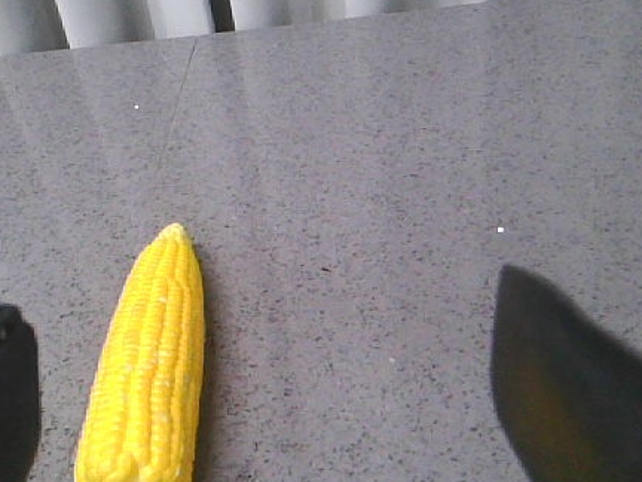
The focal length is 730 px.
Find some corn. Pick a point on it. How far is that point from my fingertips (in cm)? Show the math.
Where the fingertips would meet: at (274, 351), depth ≈ 11.7 cm
Corn: at (146, 387), depth ≈ 31.4 cm
Ahead = object depth - fingertip depth = 31.4 - 11.7 = 19.7 cm
Right of the fingertips ≈ -5.0 cm
Down from the fingertips ≈ 6.9 cm
Total distance = √(ahead² + right² + down²) = √(19.7² + (-5.0)² + 6.9²) = 21.5 cm
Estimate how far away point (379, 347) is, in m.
0.38
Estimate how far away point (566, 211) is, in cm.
44.3
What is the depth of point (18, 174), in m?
0.57
